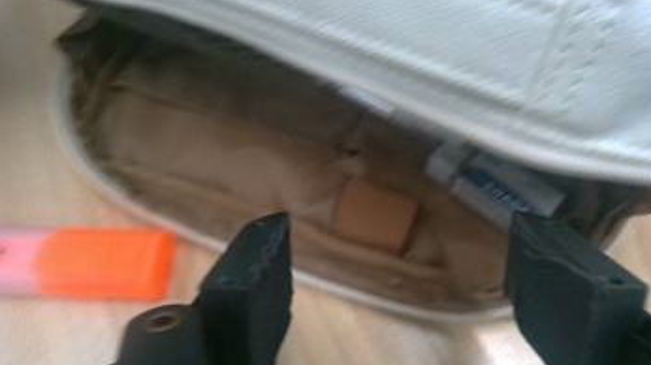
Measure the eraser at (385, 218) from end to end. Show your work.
Real size ≈ 2.6 cm
Opposite edges: (340, 204), (411, 227)
Size in pixels = sqrt((411 - 340)^2 + (227 - 204)^2) = 75 px
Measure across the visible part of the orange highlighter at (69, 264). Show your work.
Real size ≈ 2.4 cm
Opposite edges: (69, 296), (70, 228)
Size in pixels = sqrt((70 - 69)^2 + (296 - 228)^2) = 68 px
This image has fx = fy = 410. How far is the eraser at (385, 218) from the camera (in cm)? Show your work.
Distance = focal length * real size / size in pixels = 410 * 2.6 / 75 = 14.2 cm
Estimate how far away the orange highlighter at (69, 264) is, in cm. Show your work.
Distance = focal length * real size / size in pixels = 410 * 2.4 / 68 = 14.5 cm
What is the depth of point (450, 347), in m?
0.134
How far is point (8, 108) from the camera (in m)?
0.186
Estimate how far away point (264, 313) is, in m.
0.075
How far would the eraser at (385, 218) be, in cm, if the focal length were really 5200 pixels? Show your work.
Distance = focal length * real size / size in pixels = 5200 * 2.6 / 75 = 180.3 cm
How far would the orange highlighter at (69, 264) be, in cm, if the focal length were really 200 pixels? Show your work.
Distance = focal length * real size / size in pixels = 200 * 2.4 / 68 = 7.1 cm
